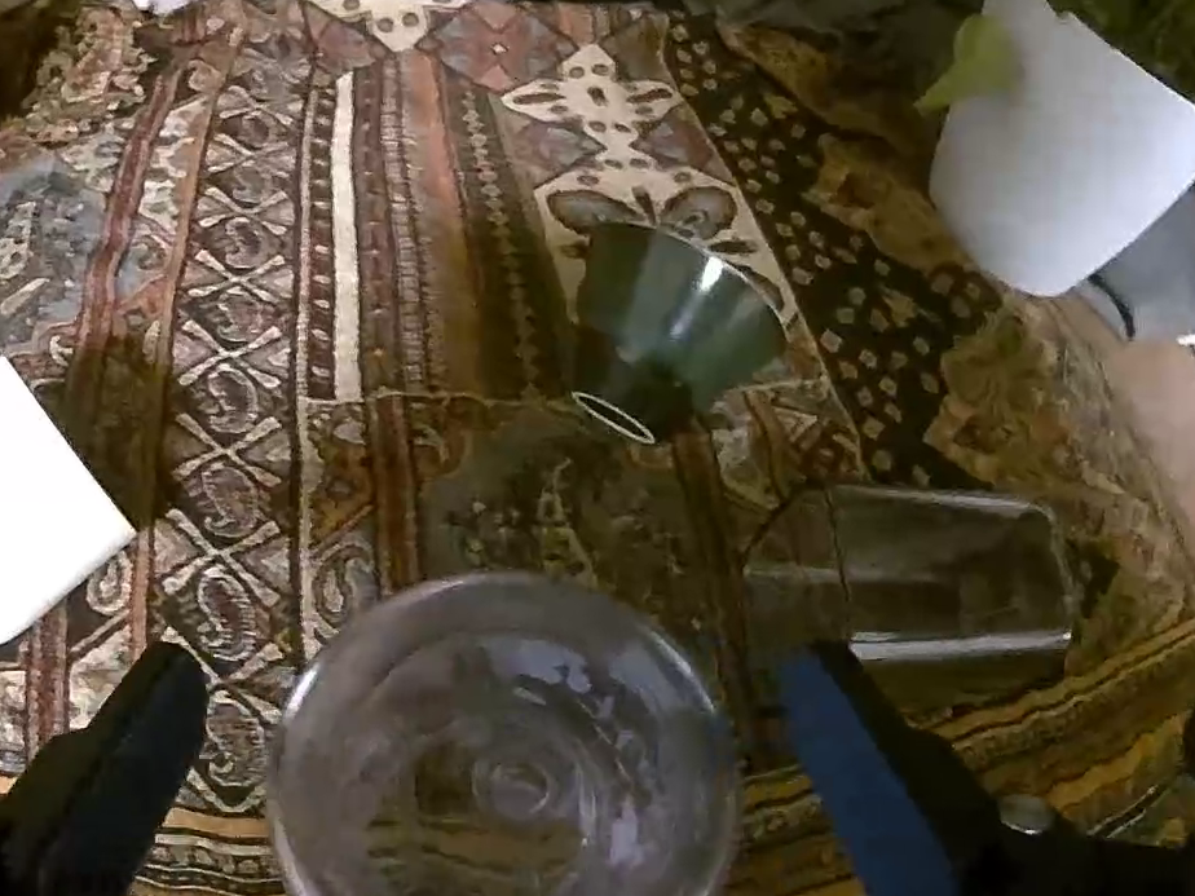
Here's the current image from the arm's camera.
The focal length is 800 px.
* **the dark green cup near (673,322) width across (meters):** 0.065
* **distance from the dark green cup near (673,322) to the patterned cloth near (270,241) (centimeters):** 16.9
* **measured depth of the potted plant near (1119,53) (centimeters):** 21.5
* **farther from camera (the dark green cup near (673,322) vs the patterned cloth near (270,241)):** patterned cloth
